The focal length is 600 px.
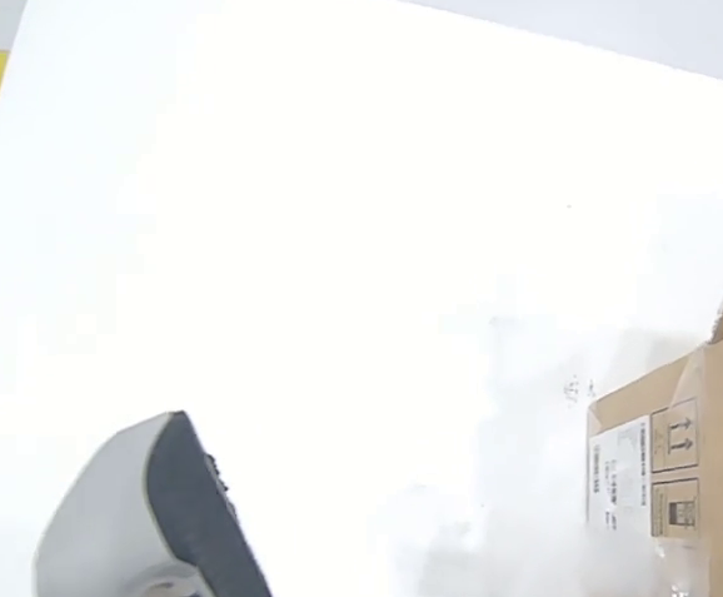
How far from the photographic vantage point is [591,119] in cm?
47.7

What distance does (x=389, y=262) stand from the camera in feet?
1.435

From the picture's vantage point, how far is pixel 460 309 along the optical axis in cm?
42.7

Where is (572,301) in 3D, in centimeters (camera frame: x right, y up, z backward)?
(15.2, 0.2, -42.9)

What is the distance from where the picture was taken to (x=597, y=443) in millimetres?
372

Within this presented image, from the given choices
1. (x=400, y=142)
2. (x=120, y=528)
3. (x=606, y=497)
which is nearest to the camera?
(x=120, y=528)

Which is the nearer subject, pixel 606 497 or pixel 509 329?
pixel 606 497

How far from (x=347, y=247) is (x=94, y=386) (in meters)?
0.183

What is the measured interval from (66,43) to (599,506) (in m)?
0.477

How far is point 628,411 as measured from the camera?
1.054 ft

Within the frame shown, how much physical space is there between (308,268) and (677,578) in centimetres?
30.4

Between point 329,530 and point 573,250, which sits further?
point 573,250

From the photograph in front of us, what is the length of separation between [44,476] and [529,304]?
0.332 m

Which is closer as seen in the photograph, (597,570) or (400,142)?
(597,570)

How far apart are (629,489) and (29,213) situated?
414 mm

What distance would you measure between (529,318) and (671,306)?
0.113 meters

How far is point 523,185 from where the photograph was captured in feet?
1.503

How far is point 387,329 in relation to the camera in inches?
16.60

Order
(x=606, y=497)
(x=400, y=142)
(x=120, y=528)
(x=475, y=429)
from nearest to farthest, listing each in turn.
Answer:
(x=120, y=528), (x=606, y=497), (x=475, y=429), (x=400, y=142)

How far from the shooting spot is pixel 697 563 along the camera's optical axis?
22.4cm

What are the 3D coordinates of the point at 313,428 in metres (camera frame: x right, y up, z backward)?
(-0.033, -0.084, -0.399)

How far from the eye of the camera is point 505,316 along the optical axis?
425mm

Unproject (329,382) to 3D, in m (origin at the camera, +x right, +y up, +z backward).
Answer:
(-0.022, -0.055, -0.409)
